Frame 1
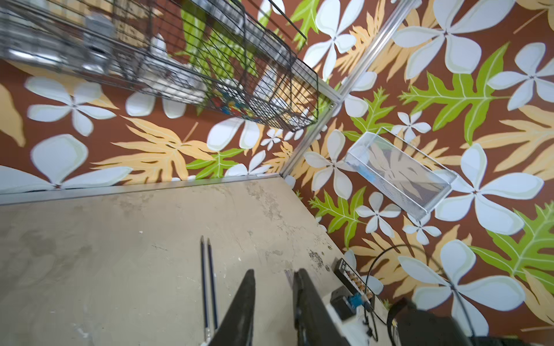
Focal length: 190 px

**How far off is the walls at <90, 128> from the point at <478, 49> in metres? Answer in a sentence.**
Measured point to point, the point at <478, 49> and the walls at <90, 128> are 0.942 m apart.

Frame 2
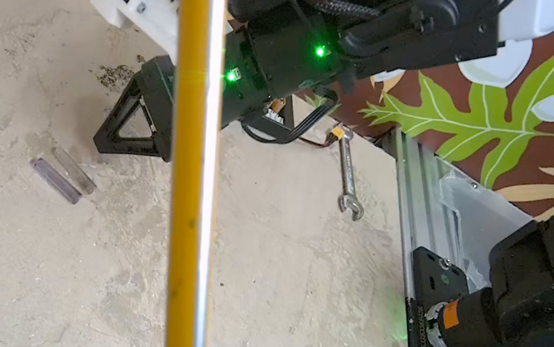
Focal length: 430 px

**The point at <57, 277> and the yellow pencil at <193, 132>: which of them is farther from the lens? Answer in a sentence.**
Of the point at <57, 277> and the yellow pencil at <193, 132>, the more distant from the viewpoint is the point at <57, 277>.

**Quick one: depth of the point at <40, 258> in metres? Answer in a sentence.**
The estimated depth of the point at <40, 258> from the camera is 0.290 m.

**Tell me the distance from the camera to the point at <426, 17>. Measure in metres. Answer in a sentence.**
The point at <426, 17> appears at a camera distance of 0.246 m.

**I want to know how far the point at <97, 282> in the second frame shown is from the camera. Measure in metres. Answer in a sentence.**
The range from the camera to the point at <97, 282> in the second frame shown is 0.307 m.

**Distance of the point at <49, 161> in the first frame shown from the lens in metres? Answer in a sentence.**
The z-distance from the camera to the point at <49, 161> in the first frame shown is 0.332 m.

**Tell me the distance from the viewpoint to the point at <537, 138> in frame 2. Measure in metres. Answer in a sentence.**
The point at <537, 138> in frame 2 lies at roughly 0.688 m from the camera.

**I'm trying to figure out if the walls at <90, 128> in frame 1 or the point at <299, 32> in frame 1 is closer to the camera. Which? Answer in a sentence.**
Between the walls at <90, 128> in frame 1 and the point at <299, 32> in frame 1, the lens is nearest to the walls at <90, 128> in frame 1.

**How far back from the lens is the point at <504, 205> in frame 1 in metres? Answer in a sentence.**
Looking through the camera, the point at <504, 205> in frame 1 is about 0.513 m away.

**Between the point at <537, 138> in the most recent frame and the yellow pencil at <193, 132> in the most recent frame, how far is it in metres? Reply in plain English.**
Straight-line distance, the yellow pencil at <193, 132> in the most recent frame to the point at <537, 138> in the most recent frame: 0.723 m.

